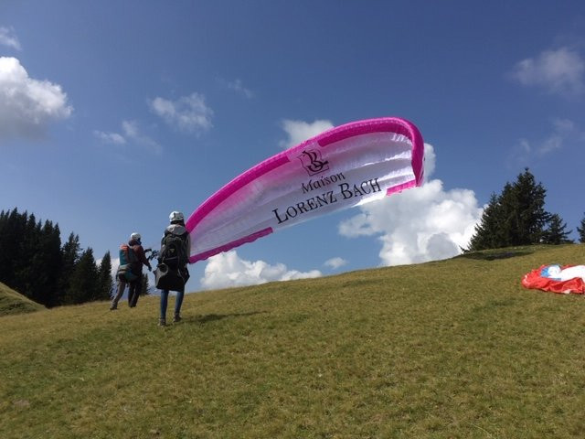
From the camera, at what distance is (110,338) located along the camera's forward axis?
13.0 m

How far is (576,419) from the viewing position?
23.2ft

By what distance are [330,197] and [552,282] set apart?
347 inches

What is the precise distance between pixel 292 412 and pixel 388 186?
13.5 metres

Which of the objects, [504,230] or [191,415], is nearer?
[191,415]

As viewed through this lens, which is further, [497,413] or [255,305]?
[255,305]

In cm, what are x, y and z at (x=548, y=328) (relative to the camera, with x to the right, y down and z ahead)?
(604, 257, 1147)

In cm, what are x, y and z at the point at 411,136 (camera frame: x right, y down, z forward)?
(472, -327, 1927)

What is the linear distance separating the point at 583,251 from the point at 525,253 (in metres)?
3.76

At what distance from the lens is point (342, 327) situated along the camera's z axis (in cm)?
1244

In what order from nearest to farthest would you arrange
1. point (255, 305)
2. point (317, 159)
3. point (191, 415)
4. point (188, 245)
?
1. point (191, 415)
2. point (188, 245)
3. point (255, 305)
4. point (317, 159)

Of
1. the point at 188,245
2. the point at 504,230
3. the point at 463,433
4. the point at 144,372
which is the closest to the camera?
the point at 463,433

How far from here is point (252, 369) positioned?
995 centimetres

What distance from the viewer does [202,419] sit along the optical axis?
8.05 metres

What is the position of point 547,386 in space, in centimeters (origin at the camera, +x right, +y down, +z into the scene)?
(435, 285, 832)

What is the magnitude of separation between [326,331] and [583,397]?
19.2 ft

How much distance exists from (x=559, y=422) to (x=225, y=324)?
852 centimetres

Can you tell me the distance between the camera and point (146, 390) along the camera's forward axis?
9352 millimetres

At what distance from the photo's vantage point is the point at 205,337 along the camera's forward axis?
12.2 meters

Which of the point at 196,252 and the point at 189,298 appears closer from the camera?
the point at 196,252

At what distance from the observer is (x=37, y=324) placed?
58.6 ft

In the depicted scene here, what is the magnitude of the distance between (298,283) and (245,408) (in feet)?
49.1

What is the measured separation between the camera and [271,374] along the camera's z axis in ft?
31.6
